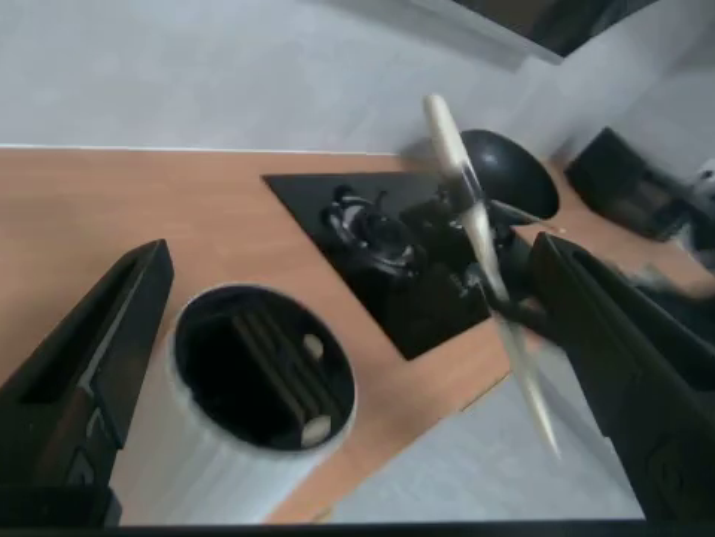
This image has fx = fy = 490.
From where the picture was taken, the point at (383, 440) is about 626 millimeters away.
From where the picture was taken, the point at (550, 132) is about 1619 millimeters away.
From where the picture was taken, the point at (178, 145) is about 817 millimeters away.
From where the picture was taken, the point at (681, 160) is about 1616 millimeters away.
